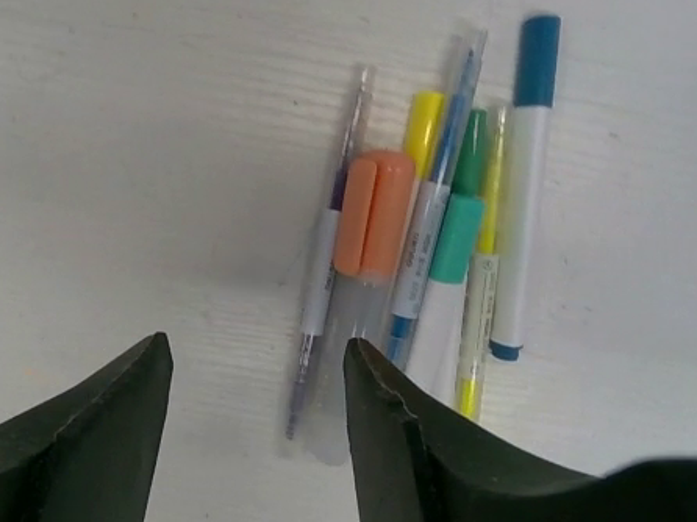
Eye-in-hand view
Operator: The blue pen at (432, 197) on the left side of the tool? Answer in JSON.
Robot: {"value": false}
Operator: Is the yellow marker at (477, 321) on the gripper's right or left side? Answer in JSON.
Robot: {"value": "right"}
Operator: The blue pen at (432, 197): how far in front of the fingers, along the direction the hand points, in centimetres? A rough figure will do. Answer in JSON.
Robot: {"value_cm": 8}
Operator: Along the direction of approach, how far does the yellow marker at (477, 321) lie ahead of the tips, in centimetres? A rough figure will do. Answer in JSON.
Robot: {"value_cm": 5}
